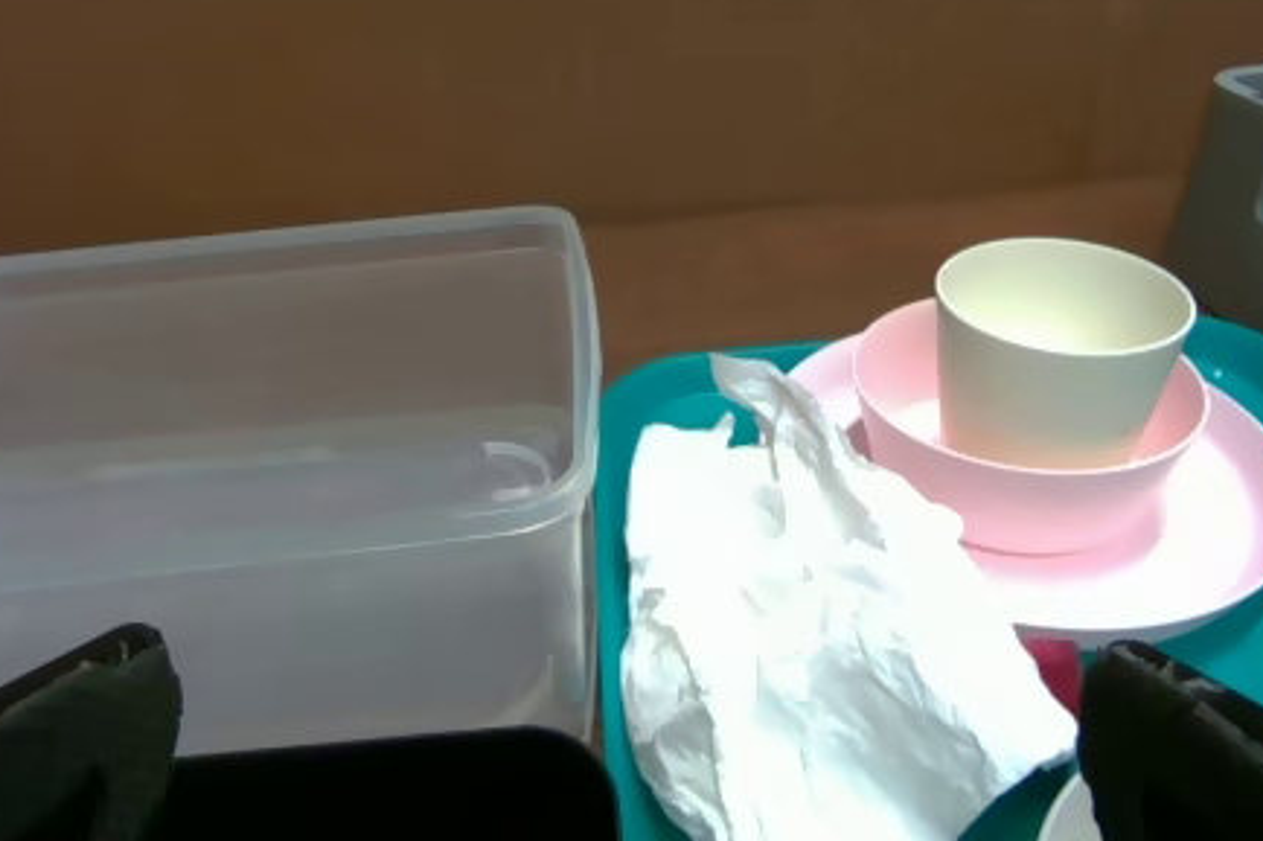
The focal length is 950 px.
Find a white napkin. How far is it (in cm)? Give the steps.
Location: (842, 708)
Endpoints: (644, 774), (946, 509)
Span in pixels = sqrt((946 - 644)^2 + (774 - 509)^2) = 402 px
Physical span: about 11.1 cm
Depth = focal length * physical span / span in pixels = 950 * 11.1 / 402 = 26.2 cm
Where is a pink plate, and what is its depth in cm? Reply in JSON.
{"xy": [1133, 589], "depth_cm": 30.5}
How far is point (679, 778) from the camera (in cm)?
23.7
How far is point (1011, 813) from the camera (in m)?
0.246
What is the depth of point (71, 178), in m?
0.613
